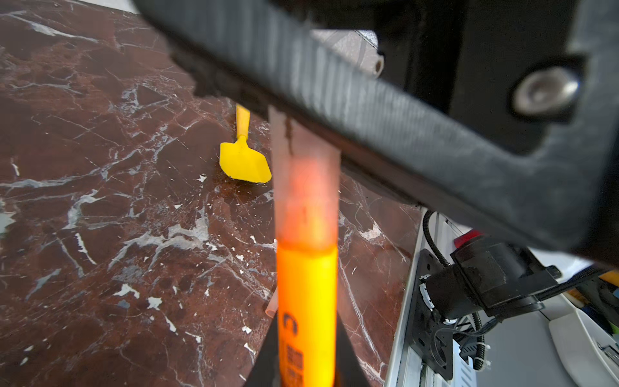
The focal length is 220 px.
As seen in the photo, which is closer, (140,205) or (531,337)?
(140,205)

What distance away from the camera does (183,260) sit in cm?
21.1

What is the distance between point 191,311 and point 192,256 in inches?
1.91

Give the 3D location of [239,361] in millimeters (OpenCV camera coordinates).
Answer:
(-60, 135, 186)

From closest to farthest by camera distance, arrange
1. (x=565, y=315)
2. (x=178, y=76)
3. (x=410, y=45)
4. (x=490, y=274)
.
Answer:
1. (x=410, y=45)
2. (x=490, y=274)
3. (x=178, y=76)
4. (x=565, y=315)

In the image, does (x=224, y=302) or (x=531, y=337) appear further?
(x=531, y=337)

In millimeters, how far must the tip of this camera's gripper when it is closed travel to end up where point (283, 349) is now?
40

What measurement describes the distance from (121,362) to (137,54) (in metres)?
0.42

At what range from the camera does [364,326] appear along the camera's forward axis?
0.27 meters

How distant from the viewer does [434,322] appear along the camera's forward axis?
0.32 m

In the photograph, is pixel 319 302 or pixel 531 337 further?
pixel 531 337

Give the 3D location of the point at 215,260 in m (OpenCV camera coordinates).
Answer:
(-0.097, 0.066, 0.227)

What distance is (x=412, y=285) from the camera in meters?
0.36

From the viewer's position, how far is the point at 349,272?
0.31m

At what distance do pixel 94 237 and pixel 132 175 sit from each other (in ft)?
0.24

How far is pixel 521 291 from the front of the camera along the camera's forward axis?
241 millimetres

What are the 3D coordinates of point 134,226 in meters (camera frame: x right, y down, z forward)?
(-0.167, 0.030, 0.208)

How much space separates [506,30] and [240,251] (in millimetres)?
252

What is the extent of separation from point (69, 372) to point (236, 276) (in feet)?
0.40

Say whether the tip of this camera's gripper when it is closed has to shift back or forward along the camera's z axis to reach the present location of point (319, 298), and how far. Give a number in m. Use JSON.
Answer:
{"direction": "back", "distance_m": 0.046}

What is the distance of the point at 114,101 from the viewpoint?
282mm

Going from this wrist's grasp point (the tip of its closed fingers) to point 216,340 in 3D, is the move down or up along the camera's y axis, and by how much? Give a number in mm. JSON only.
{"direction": "down", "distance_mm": 68}

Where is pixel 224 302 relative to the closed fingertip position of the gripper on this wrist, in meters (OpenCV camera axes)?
(-0.080, 0.048, 0.113)

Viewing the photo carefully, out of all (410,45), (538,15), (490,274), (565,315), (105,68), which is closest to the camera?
(538,15)

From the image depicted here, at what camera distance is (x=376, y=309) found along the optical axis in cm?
29.4

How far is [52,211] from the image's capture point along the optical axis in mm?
183

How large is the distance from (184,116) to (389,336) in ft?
1.34
